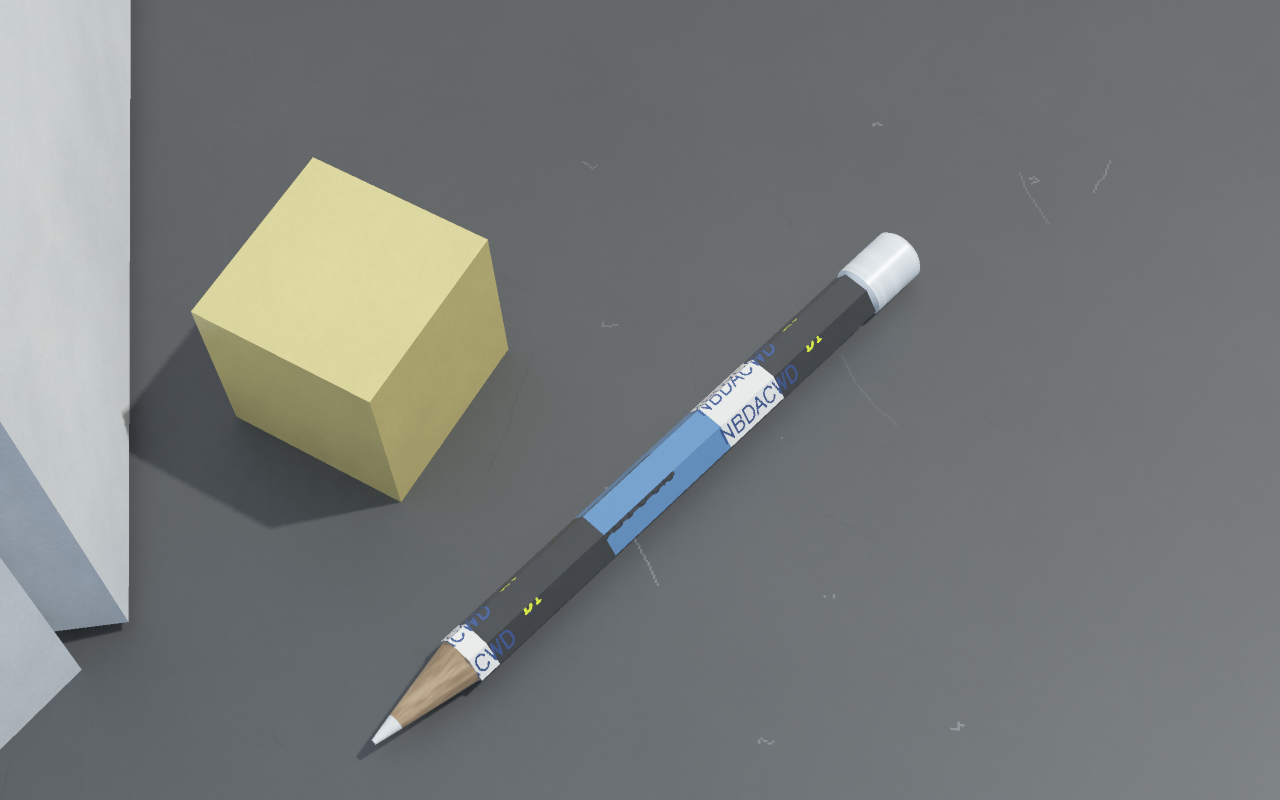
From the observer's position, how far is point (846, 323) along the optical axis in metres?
0.395

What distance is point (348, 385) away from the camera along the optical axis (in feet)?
1.172

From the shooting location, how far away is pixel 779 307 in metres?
0.406

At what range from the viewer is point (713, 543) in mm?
382

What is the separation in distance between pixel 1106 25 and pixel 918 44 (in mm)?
40

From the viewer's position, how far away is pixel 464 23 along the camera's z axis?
1.459ft

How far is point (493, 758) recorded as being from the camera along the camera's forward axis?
1.191ft

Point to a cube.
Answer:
(355, 327)

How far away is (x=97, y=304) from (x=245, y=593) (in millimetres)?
60

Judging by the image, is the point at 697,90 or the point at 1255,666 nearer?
the point at 1255,666

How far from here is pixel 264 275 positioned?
36.9 centimetres

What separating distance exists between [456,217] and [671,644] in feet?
0.338

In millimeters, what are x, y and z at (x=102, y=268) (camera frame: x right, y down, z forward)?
(-101, -25, 390)

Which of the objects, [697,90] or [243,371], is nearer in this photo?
[243,371]

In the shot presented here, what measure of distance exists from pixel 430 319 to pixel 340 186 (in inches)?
1.33

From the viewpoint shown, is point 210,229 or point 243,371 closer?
point 243,371

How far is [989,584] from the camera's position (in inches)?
14.78

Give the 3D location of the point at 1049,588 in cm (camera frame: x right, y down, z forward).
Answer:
(7.4, 3.4, 37.4)
